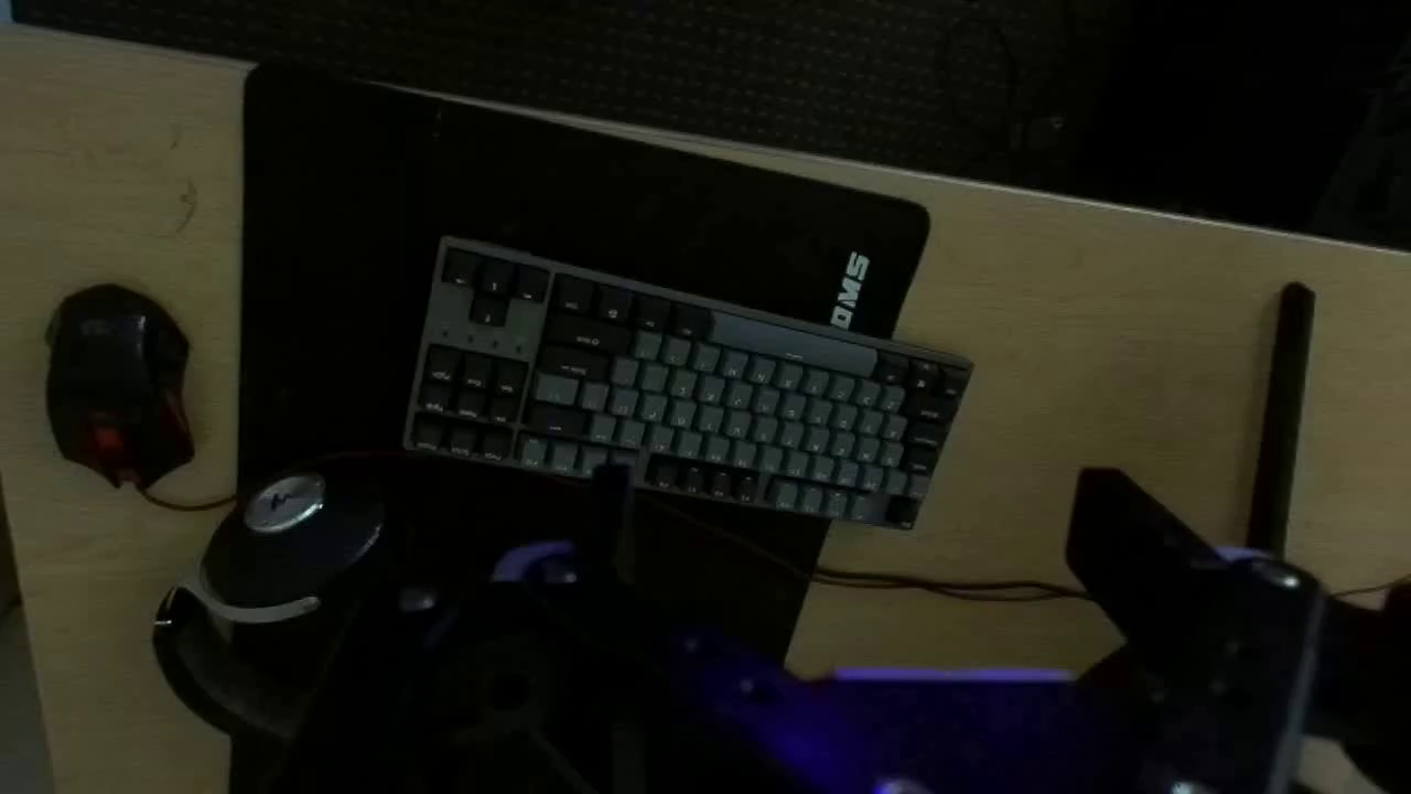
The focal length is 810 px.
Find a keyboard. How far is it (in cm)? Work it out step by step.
Position in the image: (766, 411)
Edge pixels: (421, 340), (943, 443)
Size in the image = √((943 - 421)² + (443 - 340)²) = 532 px
Real size ≈ 35.5 cm
Distance from the camera = focal length · real size / size in the image = 810 · 35.5 / 532 = 54.1 cm
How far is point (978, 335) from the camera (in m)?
0.573
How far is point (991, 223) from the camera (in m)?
0.539
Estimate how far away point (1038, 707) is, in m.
0.092
